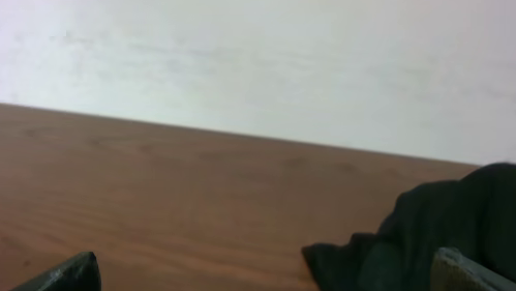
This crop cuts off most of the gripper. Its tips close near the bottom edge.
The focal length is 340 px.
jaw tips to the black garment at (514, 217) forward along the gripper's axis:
8.1in
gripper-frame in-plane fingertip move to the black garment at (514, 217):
right: 9.9in / down: 4.9in
